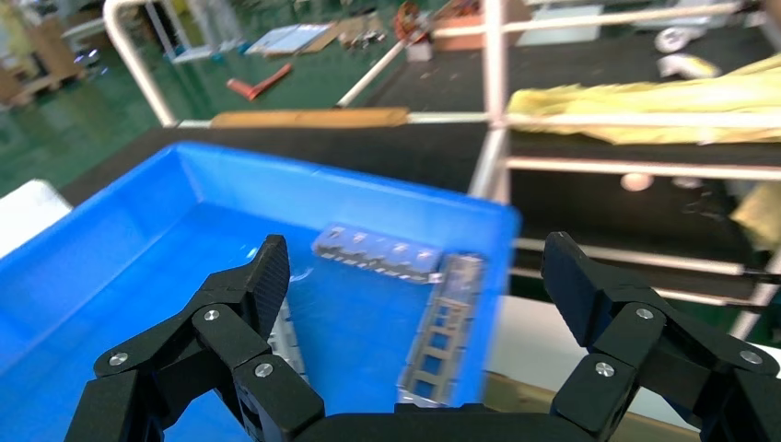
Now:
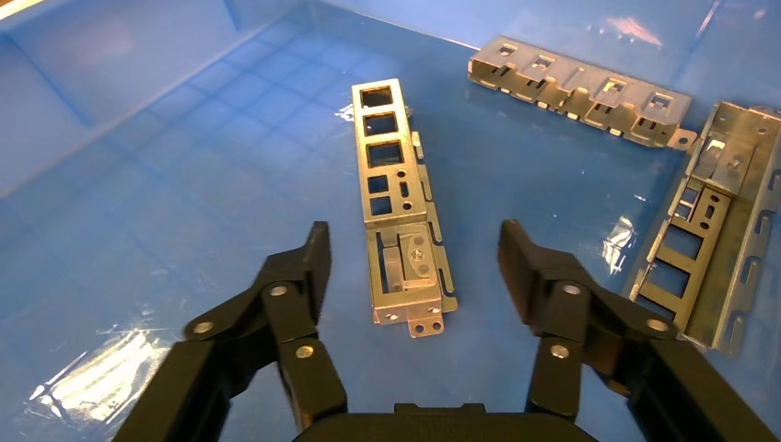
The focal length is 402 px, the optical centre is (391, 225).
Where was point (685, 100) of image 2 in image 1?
[438, 253]
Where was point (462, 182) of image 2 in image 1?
[314, 327]
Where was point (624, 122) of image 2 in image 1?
[407, 271]
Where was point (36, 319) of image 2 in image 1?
out of view
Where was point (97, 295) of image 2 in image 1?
out of view
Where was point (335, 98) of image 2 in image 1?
hidden
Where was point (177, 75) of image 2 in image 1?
[100, 280]
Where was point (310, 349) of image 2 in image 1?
on the gripper
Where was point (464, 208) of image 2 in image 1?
[316, 345]
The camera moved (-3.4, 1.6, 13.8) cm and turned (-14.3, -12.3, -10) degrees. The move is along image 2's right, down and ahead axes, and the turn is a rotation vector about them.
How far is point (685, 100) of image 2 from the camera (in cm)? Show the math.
In image 1: (438, 253)
Lens distortion: small
With the camera's turn undone = (438, 253) rotated by (14.3, 12.3, 10) degrees = (533, 167)
Disparity in x = 533 - 685 = -152 px
Pixels from centre = 533 - 391 = 142 px
Depth = (focal length * move right - pixels from centre * move ahead) / disparity = (402 * (-3.4) - 142 * 13.8) / (-152) = (-1366.8 - 1959.6) / (-152) = -3326.4 / (-152) = 21.9 cm
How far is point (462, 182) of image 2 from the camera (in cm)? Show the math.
In image 1: (314, 327)
Lens distortion: small
With the camera's turn undone = (314, 327) rotated by (14.3, 12.3, 10) degrees = (395, 217)
Disparity in x = 395 - 462 = -67 px
Pixels from centre = 395 - 391 = 4 px
Depth = (focal length * move right - pixels from centre * move ahead) / disparity = (402 * (-3.4) - 4 * 13.8) / (-67) = (-1366.8 - 55.2) / (-67) = -1422 / (-67) = 21.2 cm
